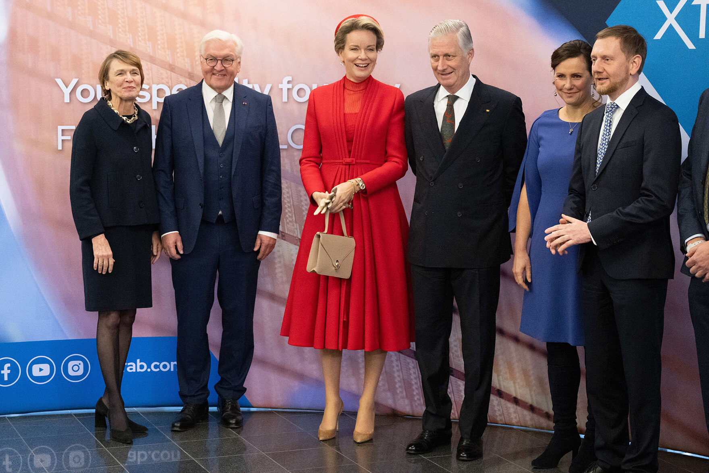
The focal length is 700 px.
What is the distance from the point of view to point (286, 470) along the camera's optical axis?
10.2 feet

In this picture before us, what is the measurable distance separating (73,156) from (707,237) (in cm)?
286

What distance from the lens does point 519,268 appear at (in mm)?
3264

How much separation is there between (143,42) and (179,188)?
41.2 inches

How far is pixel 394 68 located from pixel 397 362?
1.73 m

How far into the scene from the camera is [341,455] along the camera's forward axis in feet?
10.9

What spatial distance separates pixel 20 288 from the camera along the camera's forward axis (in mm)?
4125

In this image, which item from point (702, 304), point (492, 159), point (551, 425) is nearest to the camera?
point (702, 304)

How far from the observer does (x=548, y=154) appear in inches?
124

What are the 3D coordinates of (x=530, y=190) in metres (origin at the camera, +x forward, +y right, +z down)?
(3.25, 0.82, -0.22)

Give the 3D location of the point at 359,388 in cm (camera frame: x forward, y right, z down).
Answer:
(423, 3, 92)

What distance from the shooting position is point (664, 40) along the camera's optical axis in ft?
11.7

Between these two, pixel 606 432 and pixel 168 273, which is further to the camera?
pixel 168 273

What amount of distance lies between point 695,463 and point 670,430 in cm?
23

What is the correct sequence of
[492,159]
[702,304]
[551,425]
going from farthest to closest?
1. [551,425]
2. [492,159]
3. [702,304]

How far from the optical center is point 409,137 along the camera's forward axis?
3.43 metres

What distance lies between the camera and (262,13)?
4.11 meters

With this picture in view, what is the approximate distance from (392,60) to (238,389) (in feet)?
6.74

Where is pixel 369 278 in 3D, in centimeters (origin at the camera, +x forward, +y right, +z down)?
(339, 7, 20)

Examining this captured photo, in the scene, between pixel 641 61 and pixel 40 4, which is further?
pixel 40 4

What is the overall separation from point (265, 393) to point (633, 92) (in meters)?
2.68

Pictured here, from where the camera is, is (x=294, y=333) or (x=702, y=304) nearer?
(x=702, y=304)

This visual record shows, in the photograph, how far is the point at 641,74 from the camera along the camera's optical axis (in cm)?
364
